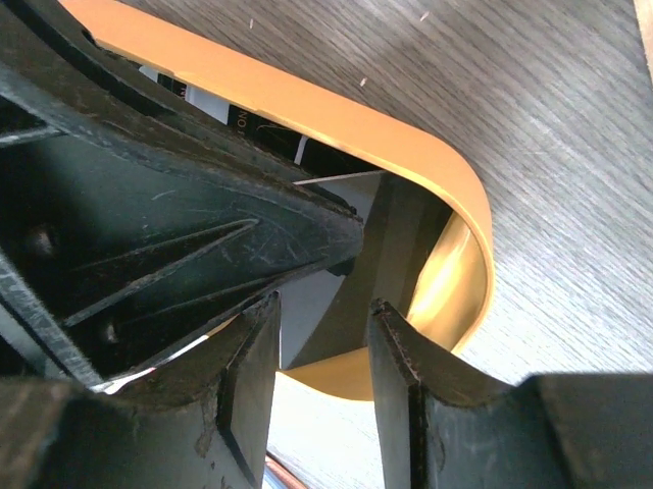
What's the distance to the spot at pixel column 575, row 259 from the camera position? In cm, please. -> ~15.6 centimeters
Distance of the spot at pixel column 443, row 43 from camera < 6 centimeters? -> No
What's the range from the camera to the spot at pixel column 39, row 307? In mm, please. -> ~87 millimeters
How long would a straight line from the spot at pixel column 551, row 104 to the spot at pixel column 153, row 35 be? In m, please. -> ~0.123 meters
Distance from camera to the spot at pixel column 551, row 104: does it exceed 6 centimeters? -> Yes
